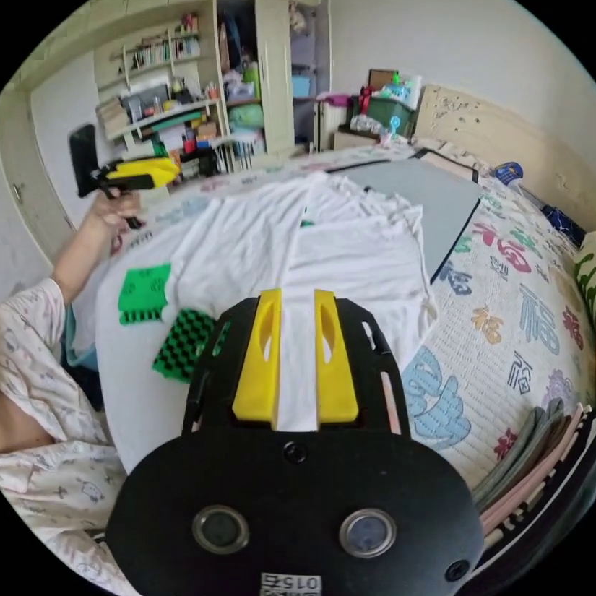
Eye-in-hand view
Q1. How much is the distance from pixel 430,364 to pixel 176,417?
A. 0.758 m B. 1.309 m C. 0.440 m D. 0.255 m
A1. C

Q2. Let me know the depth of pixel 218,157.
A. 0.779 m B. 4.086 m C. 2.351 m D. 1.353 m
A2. C

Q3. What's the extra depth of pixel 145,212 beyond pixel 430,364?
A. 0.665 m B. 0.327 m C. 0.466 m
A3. C

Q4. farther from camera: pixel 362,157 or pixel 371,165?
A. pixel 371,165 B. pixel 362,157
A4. B

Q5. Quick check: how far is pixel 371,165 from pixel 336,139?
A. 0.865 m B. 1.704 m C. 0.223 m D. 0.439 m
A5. B

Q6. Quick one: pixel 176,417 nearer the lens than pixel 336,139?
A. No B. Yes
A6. B

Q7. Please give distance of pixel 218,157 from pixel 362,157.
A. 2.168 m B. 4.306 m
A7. A

